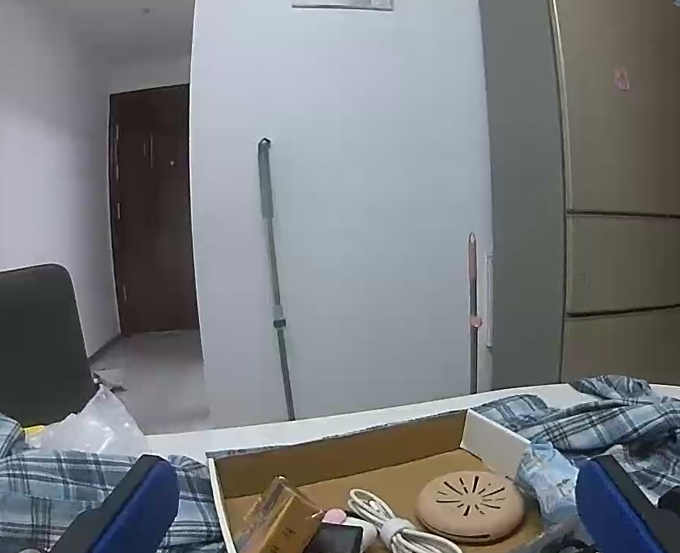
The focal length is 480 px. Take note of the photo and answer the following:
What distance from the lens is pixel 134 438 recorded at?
1.370 ft

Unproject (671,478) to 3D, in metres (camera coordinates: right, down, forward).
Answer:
(0.283, 0.168, 0.309)

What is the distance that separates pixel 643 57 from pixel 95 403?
1.396 meters

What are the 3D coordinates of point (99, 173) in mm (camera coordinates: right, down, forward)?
(-2039, -899, 3632)

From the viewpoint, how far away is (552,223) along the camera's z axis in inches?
44.06

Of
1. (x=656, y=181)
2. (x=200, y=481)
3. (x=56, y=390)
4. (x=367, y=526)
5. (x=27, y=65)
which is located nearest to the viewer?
(x=367, y=526)

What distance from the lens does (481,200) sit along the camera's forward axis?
151.0 centimetres

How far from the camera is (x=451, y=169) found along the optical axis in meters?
1.488

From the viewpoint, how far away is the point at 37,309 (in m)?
0.897

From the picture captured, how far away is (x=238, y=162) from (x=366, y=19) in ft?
2.042

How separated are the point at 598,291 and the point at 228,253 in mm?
1052

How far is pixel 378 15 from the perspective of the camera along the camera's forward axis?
1.402 metres

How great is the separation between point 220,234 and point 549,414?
1.154 meters

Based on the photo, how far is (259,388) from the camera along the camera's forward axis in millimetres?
1490

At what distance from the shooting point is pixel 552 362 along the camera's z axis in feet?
3.778

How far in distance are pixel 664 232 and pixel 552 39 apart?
0.584 m

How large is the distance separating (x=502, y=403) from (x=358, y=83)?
1190 millimetres

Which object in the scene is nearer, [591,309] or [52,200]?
[591,309]

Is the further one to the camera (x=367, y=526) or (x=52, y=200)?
(x=52, y=200)

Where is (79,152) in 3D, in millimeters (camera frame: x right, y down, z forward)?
(-1986, -977, 3173)

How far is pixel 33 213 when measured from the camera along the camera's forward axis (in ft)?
8.107

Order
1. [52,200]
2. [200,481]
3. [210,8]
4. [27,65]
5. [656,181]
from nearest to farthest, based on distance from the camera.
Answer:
1. [200,481]
2. [656,181]
3. [210,8]
4. [27,65]
5. [52,200]
